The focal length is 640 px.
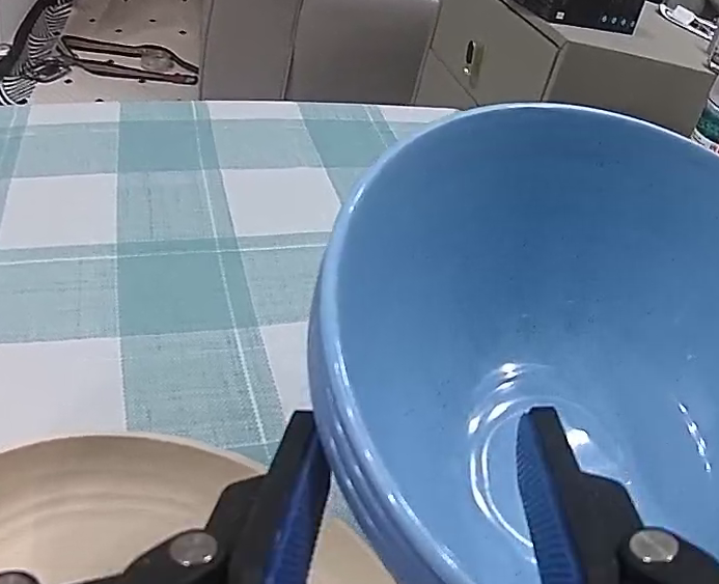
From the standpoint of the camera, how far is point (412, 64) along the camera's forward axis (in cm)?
133.2

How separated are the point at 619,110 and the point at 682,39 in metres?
0.274

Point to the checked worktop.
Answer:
(15,238)

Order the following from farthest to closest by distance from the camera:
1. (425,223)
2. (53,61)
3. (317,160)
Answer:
(53,61) → (317,160) → (425,223)

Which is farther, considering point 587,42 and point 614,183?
point 587,42

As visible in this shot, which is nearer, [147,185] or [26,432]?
[26,432]

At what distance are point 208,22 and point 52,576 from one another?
1.209 m

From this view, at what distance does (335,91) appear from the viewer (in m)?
1.366

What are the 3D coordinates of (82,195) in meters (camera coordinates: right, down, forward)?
(-0.183, -0.061, 0.387)

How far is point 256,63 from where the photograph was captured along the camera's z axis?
1.279 meters

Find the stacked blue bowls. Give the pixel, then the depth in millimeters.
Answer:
[598, 321], 203 millimeters

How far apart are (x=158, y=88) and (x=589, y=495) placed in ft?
5.055

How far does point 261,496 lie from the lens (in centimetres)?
9.7

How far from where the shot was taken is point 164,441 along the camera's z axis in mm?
231

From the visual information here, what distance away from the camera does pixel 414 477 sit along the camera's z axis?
153mm

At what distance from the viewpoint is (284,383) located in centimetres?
30.9

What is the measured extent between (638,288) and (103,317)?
0.841 feet

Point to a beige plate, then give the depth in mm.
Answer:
(15, 555), 199 mm

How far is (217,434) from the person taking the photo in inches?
10.97

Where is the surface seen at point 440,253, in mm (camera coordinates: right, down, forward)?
(22, -11, 175)
